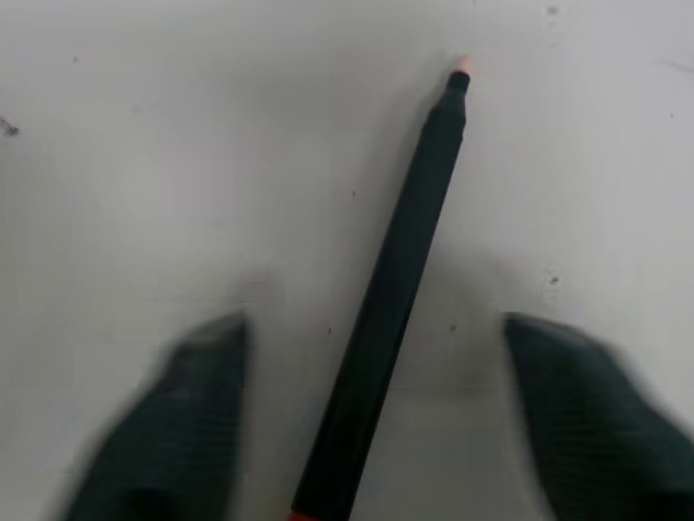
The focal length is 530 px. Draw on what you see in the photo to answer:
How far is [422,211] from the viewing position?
105 millimetres

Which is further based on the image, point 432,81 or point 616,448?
point 432,81

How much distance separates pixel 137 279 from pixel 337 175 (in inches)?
1.90

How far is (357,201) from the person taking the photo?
116 millimetres

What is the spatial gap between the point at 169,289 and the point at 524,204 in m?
0.079

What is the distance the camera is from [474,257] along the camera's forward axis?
4.48 inches

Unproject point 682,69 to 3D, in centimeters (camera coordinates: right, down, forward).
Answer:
(8.4, -4.8, 13.6)

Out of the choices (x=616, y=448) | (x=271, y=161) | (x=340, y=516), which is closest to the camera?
(x=616, y=448)

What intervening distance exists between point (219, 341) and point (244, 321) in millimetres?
10

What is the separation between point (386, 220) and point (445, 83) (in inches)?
1.51

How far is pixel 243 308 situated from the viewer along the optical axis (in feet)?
0.349

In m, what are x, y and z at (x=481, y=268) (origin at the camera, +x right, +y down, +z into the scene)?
(0.029, 0.002, 0.113)

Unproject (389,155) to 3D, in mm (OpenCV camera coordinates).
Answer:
(9, -24, 120)

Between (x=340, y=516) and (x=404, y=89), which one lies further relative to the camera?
(x=404, y=89)

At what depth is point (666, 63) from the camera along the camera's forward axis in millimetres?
136

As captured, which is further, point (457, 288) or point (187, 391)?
point (457, 288)

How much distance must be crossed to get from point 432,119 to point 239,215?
4.6 centimetres

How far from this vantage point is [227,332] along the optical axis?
0.099 meters

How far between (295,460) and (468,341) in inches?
1.63

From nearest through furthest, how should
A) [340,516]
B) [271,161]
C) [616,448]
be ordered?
[616,448]
[340,516]
[271,161]

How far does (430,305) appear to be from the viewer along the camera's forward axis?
0.110 m

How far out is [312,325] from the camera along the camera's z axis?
106 millimetres

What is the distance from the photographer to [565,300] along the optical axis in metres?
0.112
